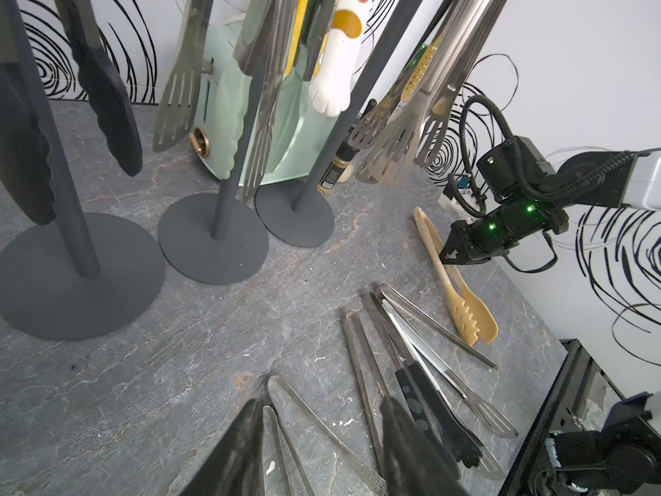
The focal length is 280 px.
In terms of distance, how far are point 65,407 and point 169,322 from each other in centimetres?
10.0

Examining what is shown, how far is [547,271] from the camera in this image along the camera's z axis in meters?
0.658

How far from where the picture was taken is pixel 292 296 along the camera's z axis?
37.9 centimetres

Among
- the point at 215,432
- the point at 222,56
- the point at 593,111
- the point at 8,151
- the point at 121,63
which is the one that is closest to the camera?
the point at 8,151

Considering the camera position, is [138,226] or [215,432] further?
[138,226]

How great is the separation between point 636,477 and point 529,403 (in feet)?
0.456

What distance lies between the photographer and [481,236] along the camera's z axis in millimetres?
457

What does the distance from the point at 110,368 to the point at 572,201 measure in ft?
1.753

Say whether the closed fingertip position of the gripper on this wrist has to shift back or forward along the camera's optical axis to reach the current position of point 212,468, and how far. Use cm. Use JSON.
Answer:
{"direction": "back", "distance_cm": 3.3}

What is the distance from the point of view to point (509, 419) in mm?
438

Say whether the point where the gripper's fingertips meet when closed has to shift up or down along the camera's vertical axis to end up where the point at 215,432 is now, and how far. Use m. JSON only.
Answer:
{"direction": "down", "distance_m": 0.116}

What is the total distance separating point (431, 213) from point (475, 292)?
191 millimetres

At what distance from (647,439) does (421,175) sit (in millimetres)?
575

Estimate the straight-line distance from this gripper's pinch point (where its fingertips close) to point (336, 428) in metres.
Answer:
0.263

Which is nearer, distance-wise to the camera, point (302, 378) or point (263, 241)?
point (302, 378)

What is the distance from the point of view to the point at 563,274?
25.09 inches

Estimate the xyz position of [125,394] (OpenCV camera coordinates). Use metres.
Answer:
(-0.190, 0.126, 0.247)

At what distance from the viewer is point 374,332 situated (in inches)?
16.09

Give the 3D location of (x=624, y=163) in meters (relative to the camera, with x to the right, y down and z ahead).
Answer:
(0.319, -0.086, 0.314)

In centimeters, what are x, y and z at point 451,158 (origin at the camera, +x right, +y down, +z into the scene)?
(32.3, -22.6, 76.1)

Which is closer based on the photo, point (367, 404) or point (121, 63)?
point (367, 404)

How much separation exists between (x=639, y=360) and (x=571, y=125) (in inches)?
18.31

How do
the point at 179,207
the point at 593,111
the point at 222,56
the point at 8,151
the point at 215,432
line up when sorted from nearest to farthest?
the point at 8,151 < the point at 215,432 < the point at 222,56 < the point at 179,207 < the point at 593,111

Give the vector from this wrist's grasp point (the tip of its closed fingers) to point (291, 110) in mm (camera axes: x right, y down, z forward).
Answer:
(-28, -155, 129)

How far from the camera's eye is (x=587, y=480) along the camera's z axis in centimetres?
38.7

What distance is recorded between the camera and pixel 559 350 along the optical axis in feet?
1.969

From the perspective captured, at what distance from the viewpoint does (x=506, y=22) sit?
2.019ft
